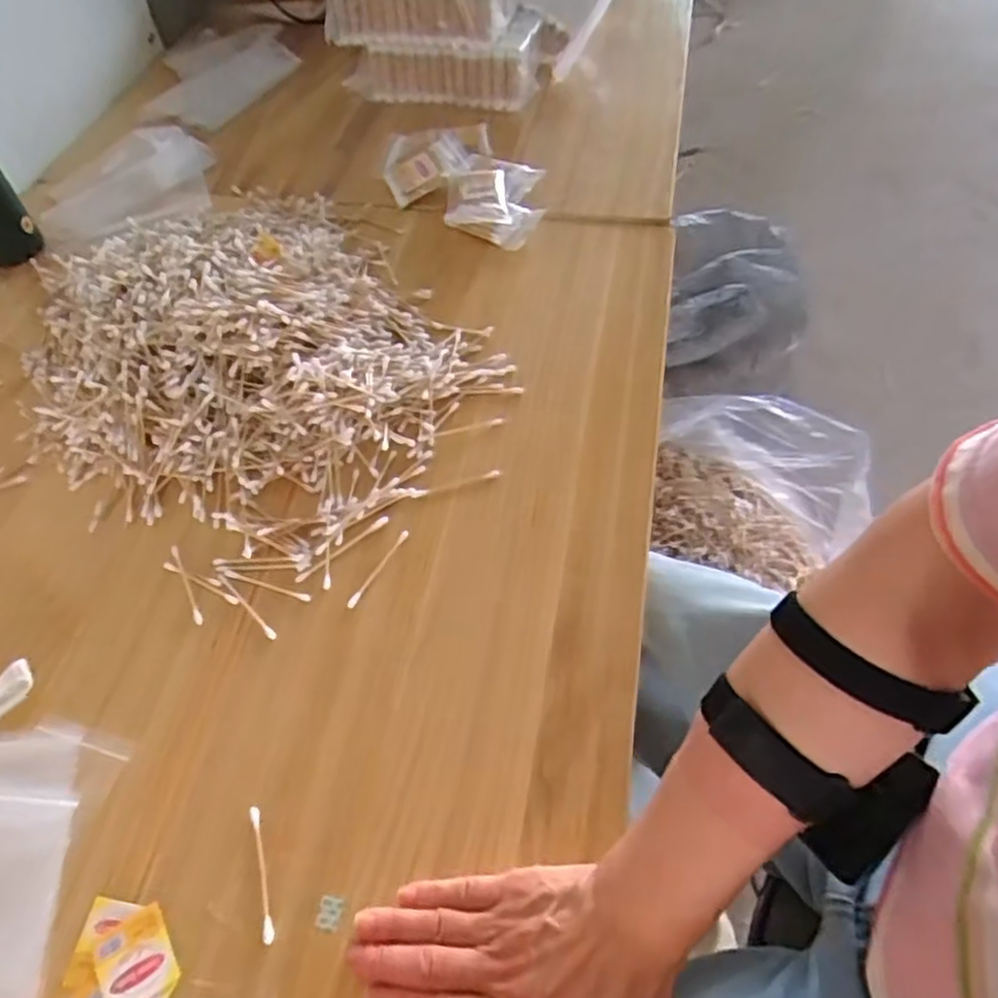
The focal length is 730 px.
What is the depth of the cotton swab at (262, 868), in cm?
43.9
